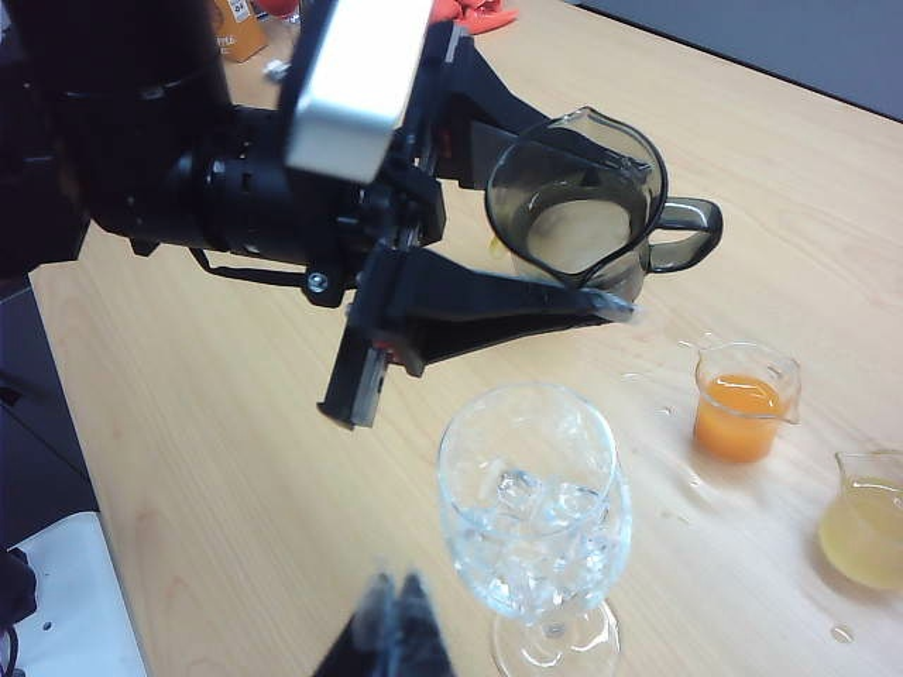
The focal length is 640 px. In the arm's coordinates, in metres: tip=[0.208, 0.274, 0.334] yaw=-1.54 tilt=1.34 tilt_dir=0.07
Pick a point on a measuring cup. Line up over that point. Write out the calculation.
Measuring cup: pixel (543, 184)
Going straight down, the gripper lands: below the image
Offset right in the image ≈ 0.030 m
Offset up in the image ≈ 0.158 m
Image right, in the arm's axes = (cos(yaw), sin(yaw)) = (cos(-1.54), sin(-1.54)) = (0.031, -1.000)
Image up, in the arm's axes = (-sin(yaw), cos(yaw)) = (1.000, 0.031)
Move = offset right * image right + offset up * image up = 0.030 * (0.031, -1.000) + 0.158 * (1.000, 0.031) = (0.159, -0.025) m
Goal = tip + move = (0.208, 0.274) + (0.159, -0.025) = (0.367, 0.249) m
Length of the move = sqrt(0.159^2 + (-0.025)^2) = 0.161 m
Already lined up (within 0.02 m)? 0.161 >= 0.02, so no
